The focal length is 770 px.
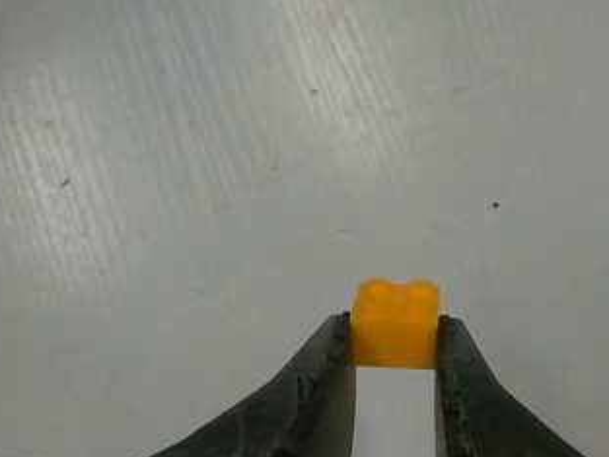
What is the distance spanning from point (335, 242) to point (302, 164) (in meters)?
0.03

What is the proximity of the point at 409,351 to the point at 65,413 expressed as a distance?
0.684ft

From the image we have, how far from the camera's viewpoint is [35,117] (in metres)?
0.30

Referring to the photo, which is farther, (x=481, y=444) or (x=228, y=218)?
(x=228, y=218)

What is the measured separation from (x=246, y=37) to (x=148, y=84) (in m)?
0.04

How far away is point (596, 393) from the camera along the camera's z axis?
0.29m

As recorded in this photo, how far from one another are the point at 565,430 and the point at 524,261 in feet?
0.23

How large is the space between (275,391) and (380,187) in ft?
0.66

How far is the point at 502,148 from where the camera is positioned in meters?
0.30

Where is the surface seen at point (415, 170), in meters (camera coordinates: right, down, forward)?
(0.044, -0.023, 0.298)

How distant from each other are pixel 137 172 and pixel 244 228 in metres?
0.04

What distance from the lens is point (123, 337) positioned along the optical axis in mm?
296

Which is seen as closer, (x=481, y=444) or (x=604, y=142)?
(x=481, y=444)

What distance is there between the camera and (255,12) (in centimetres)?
30.1

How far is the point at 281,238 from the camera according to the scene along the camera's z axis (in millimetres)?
297

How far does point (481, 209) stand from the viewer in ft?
0.97

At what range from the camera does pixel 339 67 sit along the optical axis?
0.983 ft

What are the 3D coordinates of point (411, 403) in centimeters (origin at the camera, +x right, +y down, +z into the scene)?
(1.4, 2.3, 9.8)

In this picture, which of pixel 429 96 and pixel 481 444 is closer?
pixel 481 444

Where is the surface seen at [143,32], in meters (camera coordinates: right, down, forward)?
(-0.060, -0.074, 0.301)

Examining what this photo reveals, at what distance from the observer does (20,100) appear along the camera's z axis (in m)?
0.30
